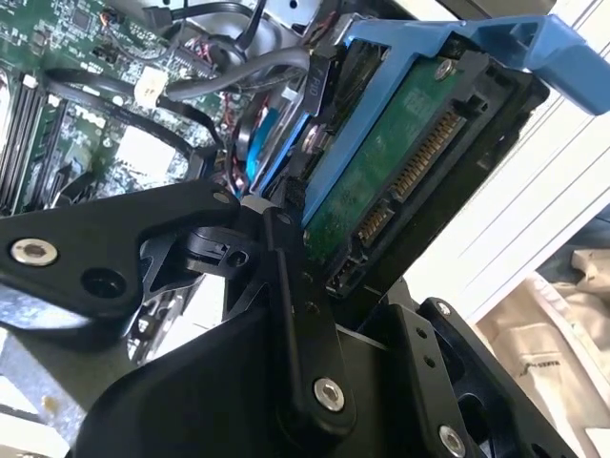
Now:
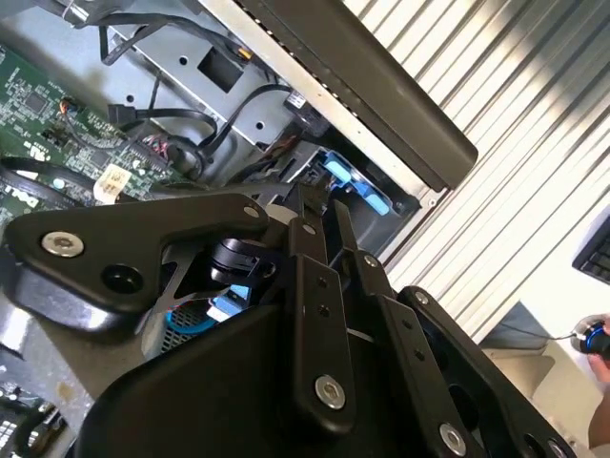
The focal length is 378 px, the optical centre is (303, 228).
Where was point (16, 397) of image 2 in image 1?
hidden
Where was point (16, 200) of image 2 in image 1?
[87, 122]
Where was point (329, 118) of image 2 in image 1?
out of view
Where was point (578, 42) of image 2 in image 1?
out of view
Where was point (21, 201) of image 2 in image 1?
[90, 122]
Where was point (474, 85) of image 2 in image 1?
out of view
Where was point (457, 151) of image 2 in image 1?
out of view
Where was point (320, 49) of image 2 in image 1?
out of view
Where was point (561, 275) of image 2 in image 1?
out of view
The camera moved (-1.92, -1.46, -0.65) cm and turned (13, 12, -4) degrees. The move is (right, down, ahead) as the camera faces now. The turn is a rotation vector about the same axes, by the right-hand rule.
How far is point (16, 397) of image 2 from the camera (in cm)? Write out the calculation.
Same point in image 1: hidden, so can't triangulate
Depth by eye ≈ 34.7 cm
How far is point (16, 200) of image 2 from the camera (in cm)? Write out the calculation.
Same point in image 1: (87, 122)
Lens distortion: small
With the camera's turn undone = (87, 122) rotated by (-13, -12, 4) degrees = (-14, 182)
Disparity in x = -14 - 16 = -30 px
Pixels from centre = -14 - 303 = -317 px
Depth = (focal length × move right - pixels from centre × move ahead) / disparity = (378 × (-1.92) - (-317) × (-0.65)) / (-30) = (-725.76 - 206.05) / (-30) = -931.81 / (-30) = 31.1 cm
